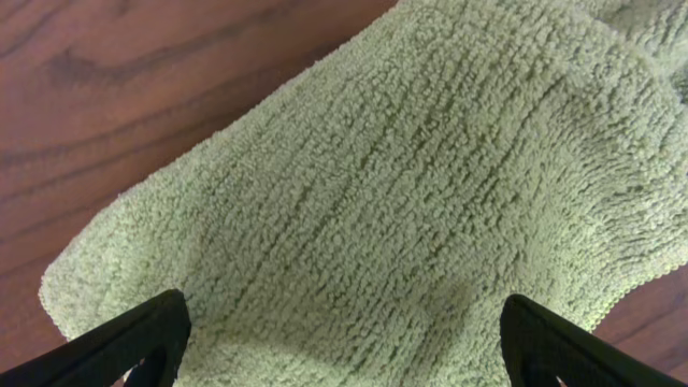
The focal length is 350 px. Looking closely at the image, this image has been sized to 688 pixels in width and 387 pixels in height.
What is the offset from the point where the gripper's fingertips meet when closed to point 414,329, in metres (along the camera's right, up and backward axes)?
(0.021, -0.005, -0.005)

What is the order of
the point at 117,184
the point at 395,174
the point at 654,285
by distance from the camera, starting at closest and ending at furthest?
1. the point at 395,174
2. the point at 654,285
3. the point at 117,184

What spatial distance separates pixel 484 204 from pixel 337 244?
42 mm

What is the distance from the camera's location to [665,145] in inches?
3.84

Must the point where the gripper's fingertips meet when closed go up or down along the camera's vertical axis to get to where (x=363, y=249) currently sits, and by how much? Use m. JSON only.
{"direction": "up", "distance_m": 0.019}

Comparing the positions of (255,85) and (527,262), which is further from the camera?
(255,85)

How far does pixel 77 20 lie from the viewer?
0.570 feet

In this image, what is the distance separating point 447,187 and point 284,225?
46mm

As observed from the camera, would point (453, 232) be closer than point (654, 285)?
Yes

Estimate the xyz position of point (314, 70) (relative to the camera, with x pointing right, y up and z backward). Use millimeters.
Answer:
(-8, 38, -108)

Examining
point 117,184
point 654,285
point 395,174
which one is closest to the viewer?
point 395,174

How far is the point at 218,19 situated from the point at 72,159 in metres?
0.098

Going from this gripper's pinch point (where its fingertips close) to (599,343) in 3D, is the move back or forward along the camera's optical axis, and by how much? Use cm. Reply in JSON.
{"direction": "back", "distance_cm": 2.8}

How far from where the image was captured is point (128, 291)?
10.4cm

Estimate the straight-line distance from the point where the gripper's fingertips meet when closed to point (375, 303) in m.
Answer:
0.011

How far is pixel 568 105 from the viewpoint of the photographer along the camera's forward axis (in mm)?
94

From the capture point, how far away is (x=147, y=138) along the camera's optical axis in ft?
0.536

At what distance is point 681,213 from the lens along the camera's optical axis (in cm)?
10.4

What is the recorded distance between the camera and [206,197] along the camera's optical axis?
10.0 centimetres

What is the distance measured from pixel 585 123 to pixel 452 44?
0.140 feet

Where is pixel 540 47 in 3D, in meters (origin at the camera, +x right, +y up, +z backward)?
(0.053, 0.038, -0.091)

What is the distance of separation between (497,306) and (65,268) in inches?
5.42

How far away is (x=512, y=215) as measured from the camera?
0.320ft

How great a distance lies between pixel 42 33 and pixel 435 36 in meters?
0.199

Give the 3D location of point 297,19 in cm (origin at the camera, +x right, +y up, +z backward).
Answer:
(-2.0, 7.9, -16.0)

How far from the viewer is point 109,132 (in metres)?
0.166
